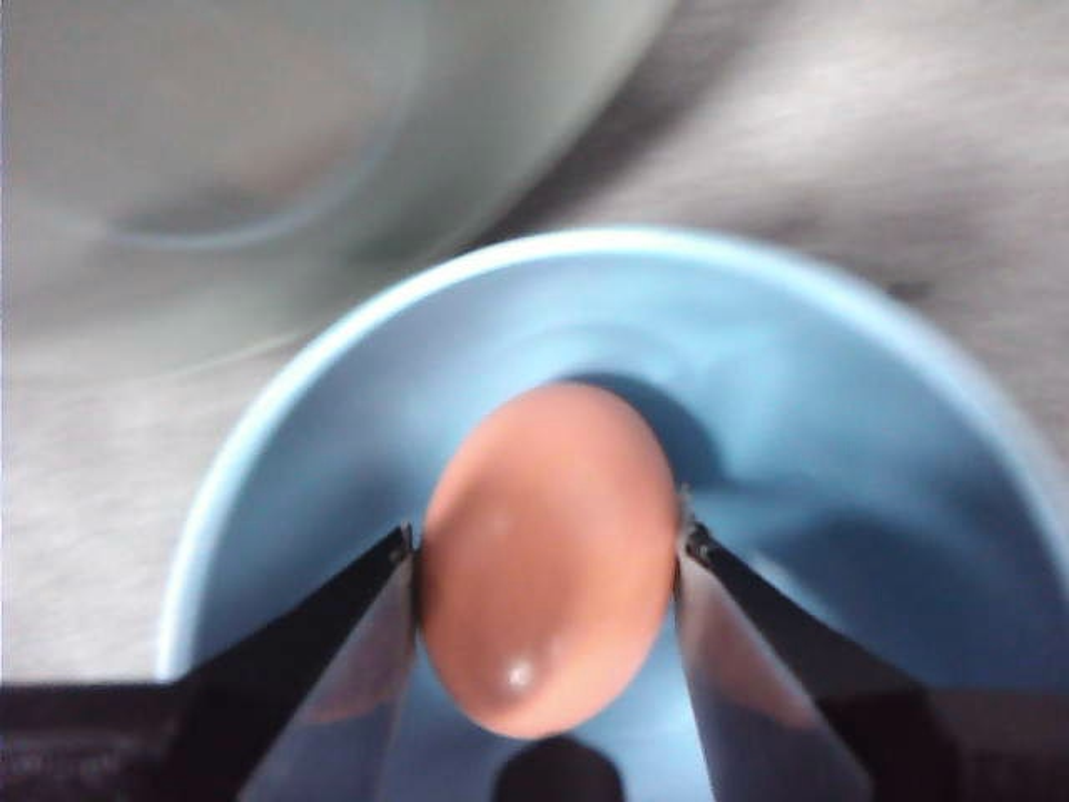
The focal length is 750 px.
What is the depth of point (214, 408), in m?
0.164
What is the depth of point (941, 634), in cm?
11.1
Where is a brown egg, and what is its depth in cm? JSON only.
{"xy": [547, 558], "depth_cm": 11.1}
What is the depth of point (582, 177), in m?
0.153
